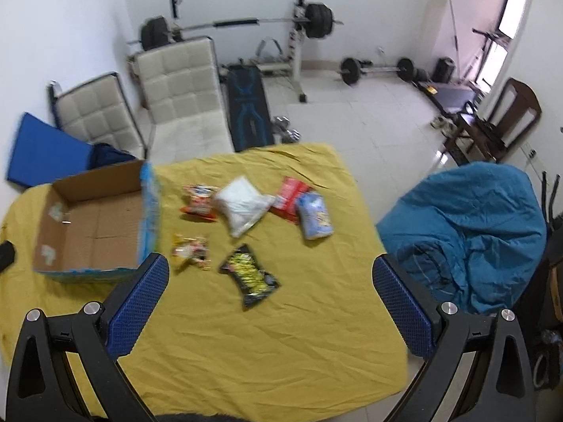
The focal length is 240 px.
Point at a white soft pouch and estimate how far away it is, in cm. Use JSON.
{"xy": [240, 201], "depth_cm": 54.8}
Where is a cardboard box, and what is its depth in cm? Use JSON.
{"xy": [99, 217], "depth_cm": 53.7}
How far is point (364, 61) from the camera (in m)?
2.346
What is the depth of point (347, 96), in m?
2.138
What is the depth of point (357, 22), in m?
1.944
